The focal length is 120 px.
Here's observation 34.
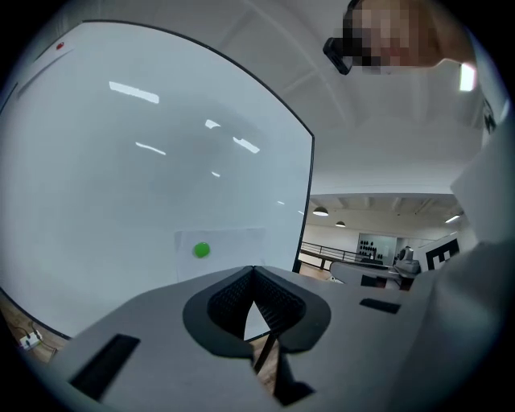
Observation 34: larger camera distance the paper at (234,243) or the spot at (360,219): the spot at (360,219)
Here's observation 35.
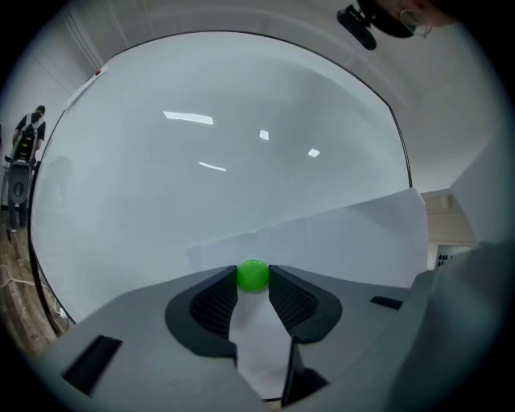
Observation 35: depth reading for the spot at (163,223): 0.096 metres
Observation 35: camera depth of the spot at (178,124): 0.105 metres
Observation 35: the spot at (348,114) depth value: 0.148 metres
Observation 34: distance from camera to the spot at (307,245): 6.039 metres
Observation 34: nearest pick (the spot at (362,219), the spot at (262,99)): the spot at (262,99)
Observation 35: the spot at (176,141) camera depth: 0.103 metres
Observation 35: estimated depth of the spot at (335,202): 0.125 metres
